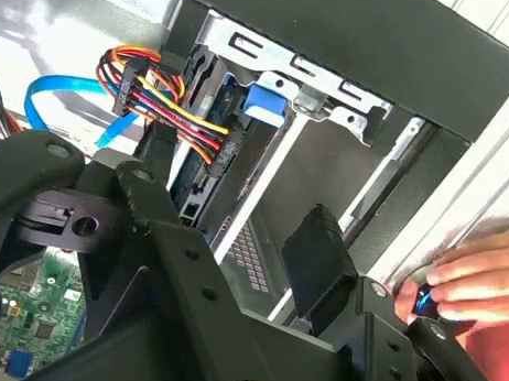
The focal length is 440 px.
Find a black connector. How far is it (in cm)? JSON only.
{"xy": [137, 68], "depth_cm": 17.6}
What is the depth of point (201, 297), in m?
0.077
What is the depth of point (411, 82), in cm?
16.3
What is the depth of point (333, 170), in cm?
25.7
